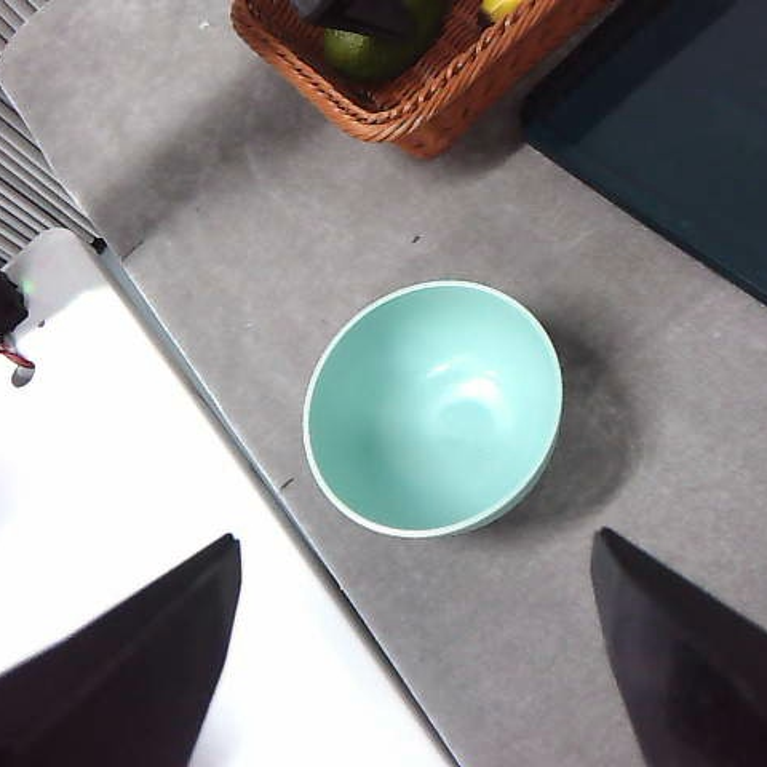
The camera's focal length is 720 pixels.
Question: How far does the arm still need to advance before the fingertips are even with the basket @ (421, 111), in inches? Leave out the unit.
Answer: 11.6

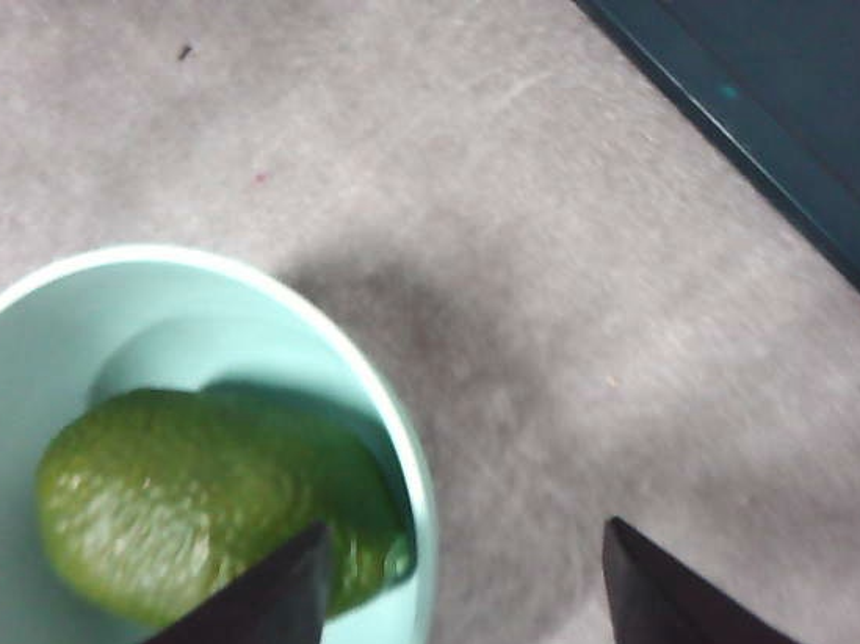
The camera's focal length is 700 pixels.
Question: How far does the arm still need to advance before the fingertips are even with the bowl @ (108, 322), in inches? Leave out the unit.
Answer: 2.0

